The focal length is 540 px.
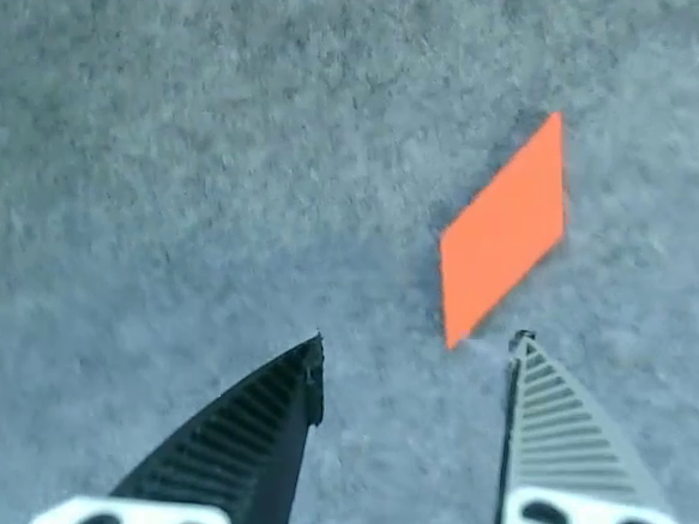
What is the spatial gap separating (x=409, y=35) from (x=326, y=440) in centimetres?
13.5

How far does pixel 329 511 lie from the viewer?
0.191m

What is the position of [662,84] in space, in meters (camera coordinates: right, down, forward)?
(0.088, -0.050, 0.152)

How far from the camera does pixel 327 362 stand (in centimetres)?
18.3

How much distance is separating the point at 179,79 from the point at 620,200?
14.4cm

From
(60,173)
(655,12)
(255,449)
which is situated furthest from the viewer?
(60,173)

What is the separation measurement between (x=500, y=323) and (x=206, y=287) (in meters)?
0.099

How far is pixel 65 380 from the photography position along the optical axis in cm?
20.6

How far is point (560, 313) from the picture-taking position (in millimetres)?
166

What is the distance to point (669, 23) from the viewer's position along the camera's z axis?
15.0 cm

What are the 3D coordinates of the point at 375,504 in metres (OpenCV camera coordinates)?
(0.009, 0.083, 0.187)

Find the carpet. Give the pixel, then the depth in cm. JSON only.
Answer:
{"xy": [152, 155], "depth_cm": 18.6}

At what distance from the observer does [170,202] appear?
187mm

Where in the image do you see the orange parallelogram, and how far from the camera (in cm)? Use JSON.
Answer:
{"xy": [505, 229], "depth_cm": 15.7}

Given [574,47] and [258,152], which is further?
[258,152]

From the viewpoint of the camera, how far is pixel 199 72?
179 millimetres

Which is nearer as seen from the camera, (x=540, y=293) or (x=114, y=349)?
(x=540, y=293)

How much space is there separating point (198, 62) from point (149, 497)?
142 mm

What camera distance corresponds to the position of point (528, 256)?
6.17 inches
